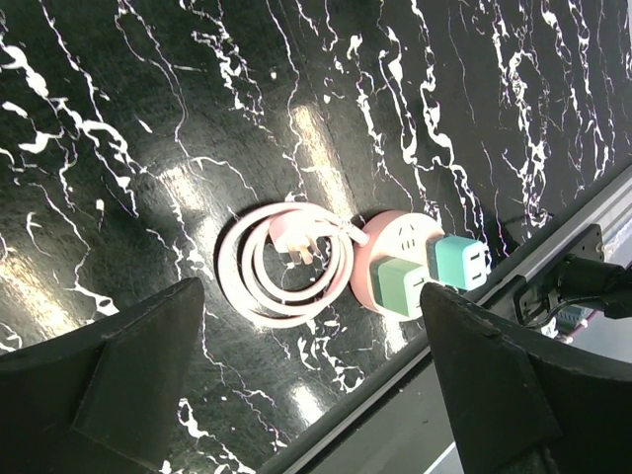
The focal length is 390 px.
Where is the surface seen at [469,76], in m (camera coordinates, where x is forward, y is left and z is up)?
(0.393, -0.156, 0.169)

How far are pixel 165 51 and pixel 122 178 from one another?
0.290ft

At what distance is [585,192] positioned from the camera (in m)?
0.537

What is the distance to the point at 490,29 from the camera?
398mm

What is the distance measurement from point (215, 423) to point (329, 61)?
308mm

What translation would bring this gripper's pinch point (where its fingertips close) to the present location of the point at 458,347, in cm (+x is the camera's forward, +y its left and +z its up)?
(-3.8, -4.3, -1.2)

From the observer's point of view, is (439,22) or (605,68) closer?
(439,22)

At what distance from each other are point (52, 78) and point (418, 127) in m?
0.292

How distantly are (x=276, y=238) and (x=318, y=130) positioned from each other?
98 mm

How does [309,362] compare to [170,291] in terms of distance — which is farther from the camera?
[309,362]

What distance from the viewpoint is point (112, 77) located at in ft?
0.788

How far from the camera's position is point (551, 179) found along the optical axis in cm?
49.1

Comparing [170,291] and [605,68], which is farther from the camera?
[605,68]

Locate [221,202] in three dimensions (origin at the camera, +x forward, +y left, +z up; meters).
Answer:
(0.286, 0.071, 0.028)

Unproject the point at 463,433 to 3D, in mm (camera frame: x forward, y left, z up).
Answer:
(107, -41, -54)

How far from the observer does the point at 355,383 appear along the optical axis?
1.235 ft

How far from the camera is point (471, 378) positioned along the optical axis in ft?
0.334

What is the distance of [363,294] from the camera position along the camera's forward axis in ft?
1.120

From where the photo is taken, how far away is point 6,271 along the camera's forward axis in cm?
22.8

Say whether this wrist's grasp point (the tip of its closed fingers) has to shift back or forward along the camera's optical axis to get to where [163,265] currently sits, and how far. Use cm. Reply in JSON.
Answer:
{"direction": "forward", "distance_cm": 12.3}

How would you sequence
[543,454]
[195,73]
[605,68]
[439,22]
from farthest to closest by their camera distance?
[605,68] → [439,22] → [195,73] → [543,454]

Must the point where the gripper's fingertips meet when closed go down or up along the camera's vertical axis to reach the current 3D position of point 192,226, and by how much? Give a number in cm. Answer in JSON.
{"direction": "up", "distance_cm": 2.9}

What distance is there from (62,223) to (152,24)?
0.460 feet

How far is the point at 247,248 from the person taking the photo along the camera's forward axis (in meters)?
0.291

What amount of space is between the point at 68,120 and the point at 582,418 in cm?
27.8

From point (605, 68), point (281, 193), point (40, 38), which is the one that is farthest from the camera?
point (605, 68)

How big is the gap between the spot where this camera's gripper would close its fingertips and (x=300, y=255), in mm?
173
